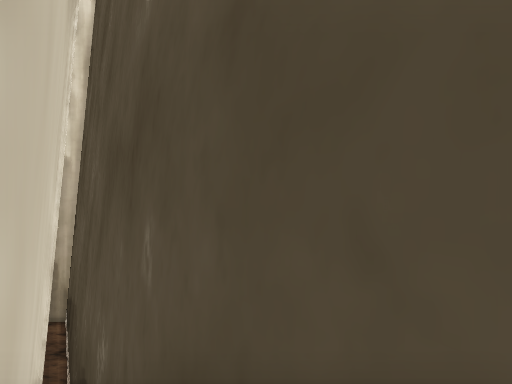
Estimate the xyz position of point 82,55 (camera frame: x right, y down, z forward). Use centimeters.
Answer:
(-114.5, -90.1, 304.9)

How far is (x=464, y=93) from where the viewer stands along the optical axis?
0.406 ft

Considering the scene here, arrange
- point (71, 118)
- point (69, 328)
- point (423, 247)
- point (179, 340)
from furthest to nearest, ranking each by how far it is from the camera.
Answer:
point (71, 118) > point (69, 328) > point (179, 340) > point (423, 247)

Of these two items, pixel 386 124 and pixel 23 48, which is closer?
pixel 23 48

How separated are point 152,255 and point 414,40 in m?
0.410

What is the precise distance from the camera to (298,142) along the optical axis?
0.688ft

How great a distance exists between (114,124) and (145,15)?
37.4cm

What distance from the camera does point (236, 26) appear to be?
12.06 inches

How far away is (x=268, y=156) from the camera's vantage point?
0.785 feet

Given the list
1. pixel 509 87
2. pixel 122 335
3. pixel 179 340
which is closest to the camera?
pixel 509 87

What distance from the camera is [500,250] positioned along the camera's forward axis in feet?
0.360

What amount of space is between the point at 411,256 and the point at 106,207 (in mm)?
989

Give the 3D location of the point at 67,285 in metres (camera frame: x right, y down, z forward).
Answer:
(-1.223, 0.607, 2.999)

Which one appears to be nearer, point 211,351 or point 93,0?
point 211,351

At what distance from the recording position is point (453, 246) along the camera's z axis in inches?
4.83

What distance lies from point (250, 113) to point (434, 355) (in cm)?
17.7

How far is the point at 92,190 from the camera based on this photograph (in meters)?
1.579

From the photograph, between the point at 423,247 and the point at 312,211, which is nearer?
the point at 423,247

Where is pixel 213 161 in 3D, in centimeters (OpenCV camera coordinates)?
(-3.0, -2.2, 32.7)

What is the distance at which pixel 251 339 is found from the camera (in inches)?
9.40

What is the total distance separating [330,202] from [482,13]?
0.275 ft

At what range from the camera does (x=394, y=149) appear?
0.148 metres

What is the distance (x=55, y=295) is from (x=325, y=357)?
3.149 metres
